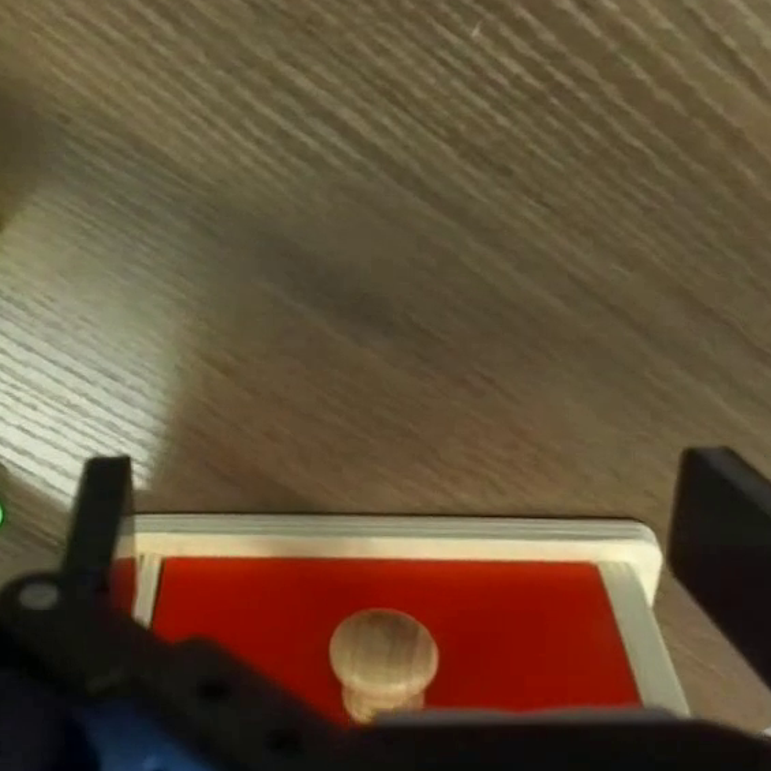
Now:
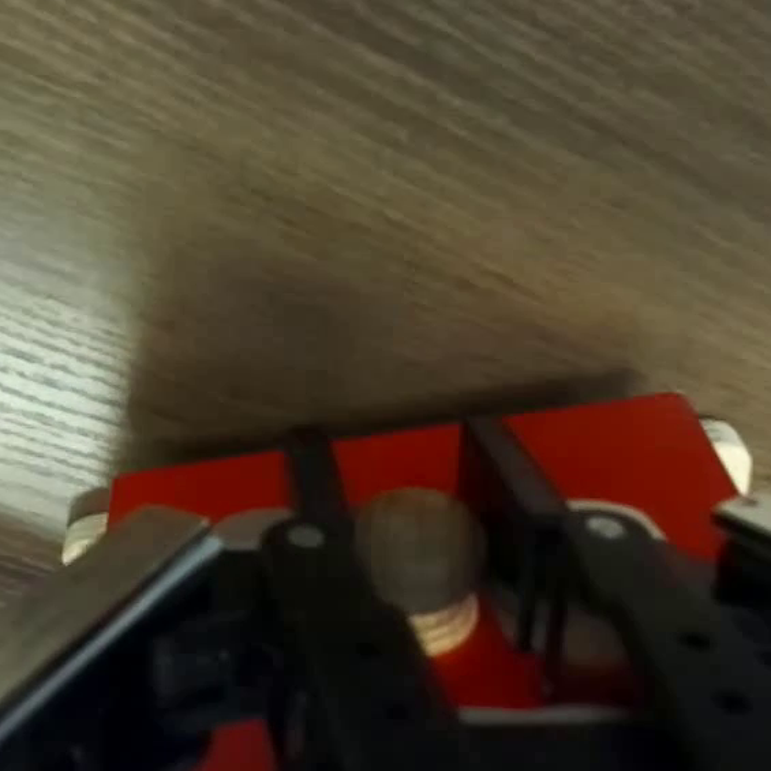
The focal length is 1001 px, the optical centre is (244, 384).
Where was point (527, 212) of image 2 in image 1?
[515, 334]
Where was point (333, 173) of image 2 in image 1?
[376, 281]
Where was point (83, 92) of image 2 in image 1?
[205, 190]
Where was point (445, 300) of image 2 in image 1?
[443, 390]
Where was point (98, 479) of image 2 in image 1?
[144, 483]
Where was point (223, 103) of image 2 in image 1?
[305, 216]
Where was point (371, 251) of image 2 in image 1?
[394, 343]
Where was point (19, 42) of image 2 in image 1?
[168, 148]
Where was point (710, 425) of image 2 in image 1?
[634, 525]
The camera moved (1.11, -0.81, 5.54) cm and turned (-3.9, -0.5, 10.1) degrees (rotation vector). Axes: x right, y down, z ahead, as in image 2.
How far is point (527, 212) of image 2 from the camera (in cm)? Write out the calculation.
Same point in image 1: (515, 334)
Lens distortion: small
With the camera's turn undone = (515, 334) rotated by (3.9, 0.5, -10.1) degrees = (507, 217)
Parallax in x = 507 − 527 = -20 px
Pixels from centre = 507 − 244 = 263 px
Depth = (focal length × move right − pixels from centre × move ahead) / parallax = (1001 × 1.11 − 263 × 5.54) / (-20) = (1111.11 − 1457.02) / (-20) = -345.91 / (-20) = 17.3 cm
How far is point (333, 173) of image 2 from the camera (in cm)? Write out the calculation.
Same point in image 1: (376, 281)
Lens distortion: small
With the camera's turn undone = (376, 281) rotated by (3.9, 0.5, -10.1) degrees = (360, 189)
Parallax in x = 360 − 333 = 27 px
Pixels from centre = 360 − 244 = 116 px
Depth = (focal length × move right − pixels from centre × move ahead) / parallax = (1001 × 1.11 − 116 × 5.54) / 27 = (1111.11 − 642.64) / 27 = 468.47 / 27 = 17.4 cm
